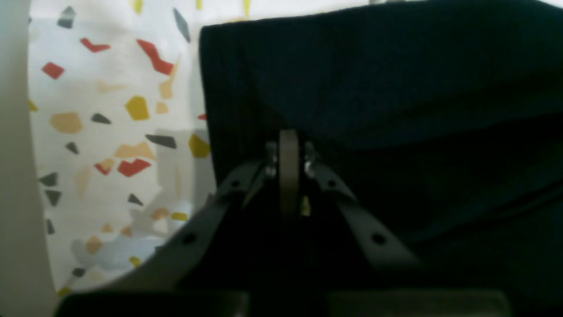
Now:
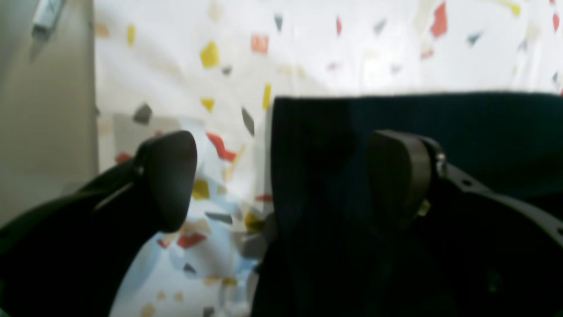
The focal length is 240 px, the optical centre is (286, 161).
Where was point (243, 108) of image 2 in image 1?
[174, 9]
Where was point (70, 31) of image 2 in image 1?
out of view
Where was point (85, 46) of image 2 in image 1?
out of view
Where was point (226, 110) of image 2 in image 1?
[157, 11]
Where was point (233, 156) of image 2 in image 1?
[170, 67]
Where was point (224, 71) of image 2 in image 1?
out of view
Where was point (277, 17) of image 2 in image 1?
out of view
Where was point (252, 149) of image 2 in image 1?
[189, 59]
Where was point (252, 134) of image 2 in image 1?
[188, 39]
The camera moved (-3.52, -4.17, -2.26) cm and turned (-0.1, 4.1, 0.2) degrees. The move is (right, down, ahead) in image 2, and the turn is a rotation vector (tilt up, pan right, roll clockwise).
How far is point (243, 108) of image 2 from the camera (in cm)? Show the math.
In image 1: (174, 9)
Lens distortion: small
Without the rotation = (174, 9) rotated by (0.1, -4.1, -0.2) degrees = (152, 3)
Parallax in y = 3 - 108 = -105 px
Pixels from centre = 3 - 161 = -158 px
Depth = (focal length * move down - pixels from centre * move ahead) / parallax = (240 * (-4.17) - (-158) * (-2.26)) / (-105) = (-1000.8 - 357.08) / (-105) = -1357.88 / (-105) = 12.9 cm
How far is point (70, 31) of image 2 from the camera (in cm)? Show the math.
In image 1: out of view, so can't triangulate
Depth ~ 11.6 cm
